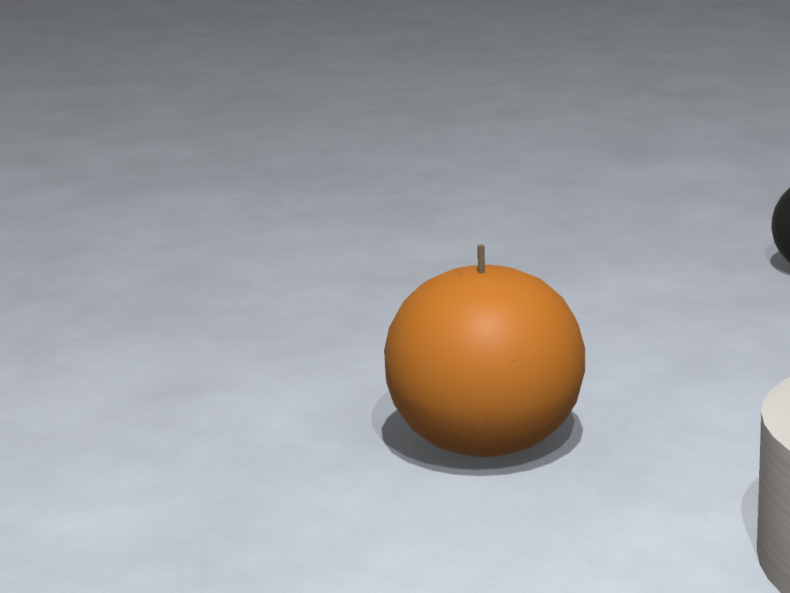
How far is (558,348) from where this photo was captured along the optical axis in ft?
1.76

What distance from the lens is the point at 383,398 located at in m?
0.62

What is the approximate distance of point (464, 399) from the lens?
53.1 centimetres

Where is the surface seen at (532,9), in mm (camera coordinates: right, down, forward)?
(146, -303, 1615)

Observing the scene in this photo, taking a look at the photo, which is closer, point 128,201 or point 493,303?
point 493,303

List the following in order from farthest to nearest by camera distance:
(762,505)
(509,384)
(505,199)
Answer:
(505,199), (509,384), (762,505)

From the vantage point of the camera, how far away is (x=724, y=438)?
571 mm

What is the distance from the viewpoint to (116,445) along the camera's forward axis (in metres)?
0.59

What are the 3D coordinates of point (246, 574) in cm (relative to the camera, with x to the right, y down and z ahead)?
(-4.8, 8.9, 49.0)

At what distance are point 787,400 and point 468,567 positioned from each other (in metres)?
0.11

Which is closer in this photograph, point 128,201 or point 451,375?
point 451,375

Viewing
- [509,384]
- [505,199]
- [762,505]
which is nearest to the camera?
[762,505]

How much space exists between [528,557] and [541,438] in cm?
6.8

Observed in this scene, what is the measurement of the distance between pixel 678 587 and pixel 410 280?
32.3 centimetres

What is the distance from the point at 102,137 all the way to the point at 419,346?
635 millimetres

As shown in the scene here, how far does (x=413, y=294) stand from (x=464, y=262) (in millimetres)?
236

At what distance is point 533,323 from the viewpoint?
535mm

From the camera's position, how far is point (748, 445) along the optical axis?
564 mm

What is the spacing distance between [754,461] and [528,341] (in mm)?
96

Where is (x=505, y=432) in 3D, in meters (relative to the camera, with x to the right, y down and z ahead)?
(0.039, 0.048, 0.538)

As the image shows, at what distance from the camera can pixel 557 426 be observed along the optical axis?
0.55m

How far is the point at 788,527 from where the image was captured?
45.4cm
